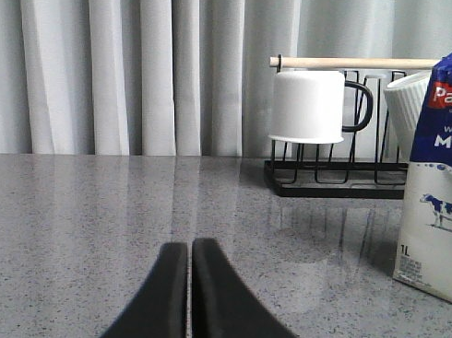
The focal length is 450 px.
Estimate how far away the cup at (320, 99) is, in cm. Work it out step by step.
Real span: about 8.7 cm
Opposite edges: (320, 71), (320, 143)
Span in pixels = 143 - 71 = 72 px
Distance = focal length * real span / span in pixels = 450 * 8.7 / 72 = 54.4 cm
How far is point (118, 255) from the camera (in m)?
0.428
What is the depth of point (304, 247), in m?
0.454
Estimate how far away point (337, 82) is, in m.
0.549
